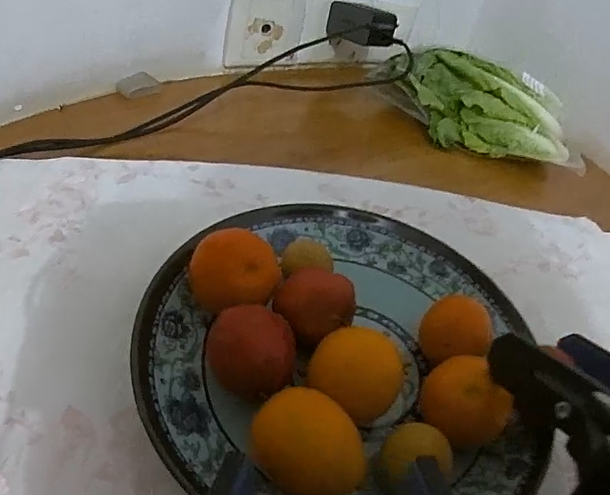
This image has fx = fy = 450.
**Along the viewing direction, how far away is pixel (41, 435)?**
~5.1 inches

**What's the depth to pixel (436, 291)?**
~8.6 inches

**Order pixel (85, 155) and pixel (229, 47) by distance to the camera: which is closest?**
pixel (85, 155)

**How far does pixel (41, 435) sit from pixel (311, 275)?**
~4.7 inches

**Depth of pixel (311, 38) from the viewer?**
~18.5 inches

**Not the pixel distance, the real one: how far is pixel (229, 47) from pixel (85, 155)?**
~8.1 inches

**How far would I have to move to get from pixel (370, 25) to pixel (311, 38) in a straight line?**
~3.2 inches

